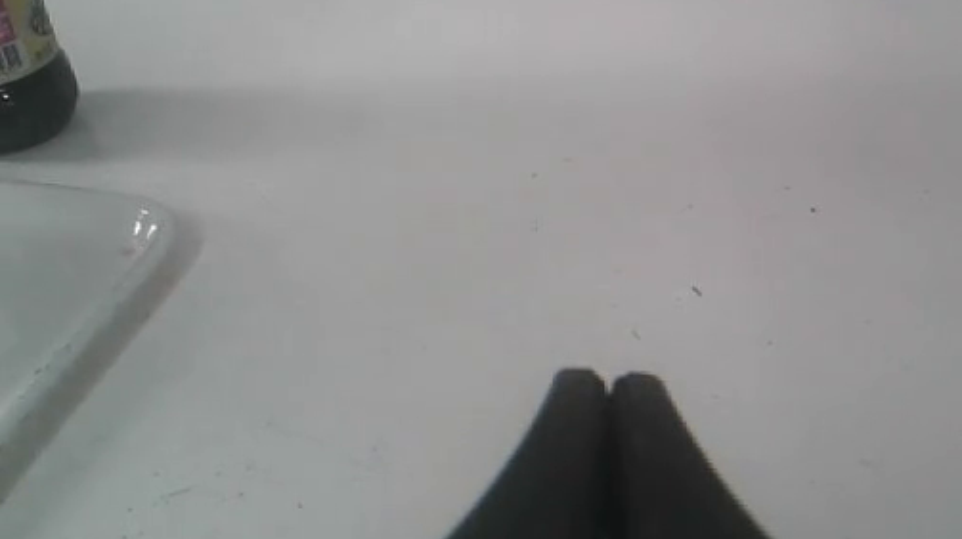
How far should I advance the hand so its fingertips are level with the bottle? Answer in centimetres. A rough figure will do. approximately 32cm
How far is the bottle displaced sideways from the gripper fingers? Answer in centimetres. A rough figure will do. left by 25cm
